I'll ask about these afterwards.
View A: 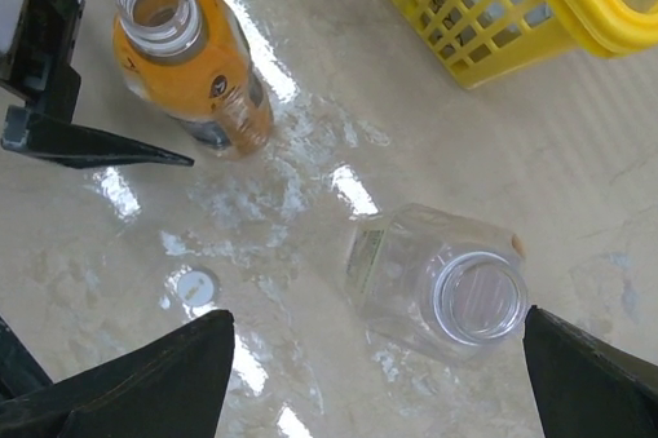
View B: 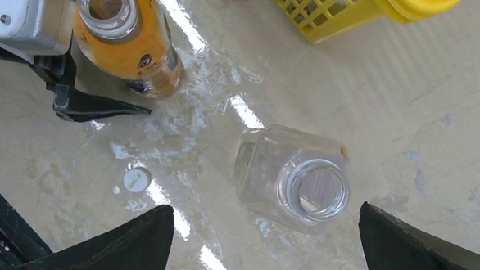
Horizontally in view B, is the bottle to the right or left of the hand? Left
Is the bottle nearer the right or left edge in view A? Left
